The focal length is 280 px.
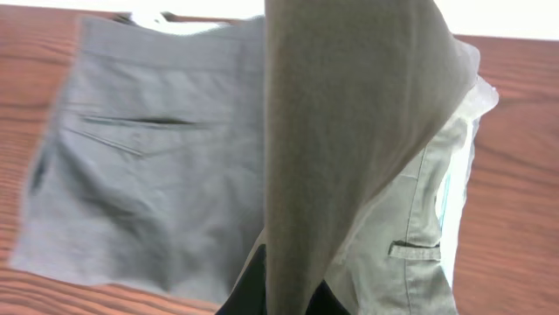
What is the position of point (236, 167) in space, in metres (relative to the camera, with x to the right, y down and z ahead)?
(-0.042, 0.009, 0.263)

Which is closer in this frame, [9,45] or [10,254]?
[10,254]

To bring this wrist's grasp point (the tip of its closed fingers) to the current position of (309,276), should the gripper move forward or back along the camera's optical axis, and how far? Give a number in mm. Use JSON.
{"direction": "back", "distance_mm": 26}

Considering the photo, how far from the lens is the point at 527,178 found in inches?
10.31

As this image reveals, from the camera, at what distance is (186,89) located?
0.28 metres

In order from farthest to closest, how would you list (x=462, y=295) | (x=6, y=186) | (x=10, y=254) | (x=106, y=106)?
(x=6, y=186) → (x=10, y=254) → (x=106, y=106) → (x=462, y=295)

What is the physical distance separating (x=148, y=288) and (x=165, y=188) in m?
0.09

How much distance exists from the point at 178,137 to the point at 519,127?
33.0 centimetres

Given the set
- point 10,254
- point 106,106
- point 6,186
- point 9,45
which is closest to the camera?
point 106,106

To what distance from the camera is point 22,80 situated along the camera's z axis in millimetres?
350

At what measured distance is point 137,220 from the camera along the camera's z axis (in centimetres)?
26.1

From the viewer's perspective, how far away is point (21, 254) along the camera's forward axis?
0.911ft

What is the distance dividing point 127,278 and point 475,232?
1.053 feet

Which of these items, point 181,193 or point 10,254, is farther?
point 10,254

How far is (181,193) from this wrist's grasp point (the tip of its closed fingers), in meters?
0.19

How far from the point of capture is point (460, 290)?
0.812 feet

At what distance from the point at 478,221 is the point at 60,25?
0.53 metres

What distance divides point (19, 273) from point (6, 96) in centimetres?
21.4

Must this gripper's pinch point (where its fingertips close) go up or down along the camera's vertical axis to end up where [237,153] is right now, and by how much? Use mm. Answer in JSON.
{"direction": "up", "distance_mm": 38}

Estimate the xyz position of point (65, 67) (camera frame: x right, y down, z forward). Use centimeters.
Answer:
(-26.8, -11.2, 34.7)

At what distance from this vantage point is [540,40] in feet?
0.94

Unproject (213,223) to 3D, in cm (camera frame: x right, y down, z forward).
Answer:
(-6.2, 5.9, 25.7)

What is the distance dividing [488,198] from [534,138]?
0.07 m

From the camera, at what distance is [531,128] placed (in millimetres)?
271

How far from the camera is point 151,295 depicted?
0.28 m

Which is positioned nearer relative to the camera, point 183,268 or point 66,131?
point 183,268

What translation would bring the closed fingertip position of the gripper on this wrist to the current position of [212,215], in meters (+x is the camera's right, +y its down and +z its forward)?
(-0.062, 0.019, 0.163)
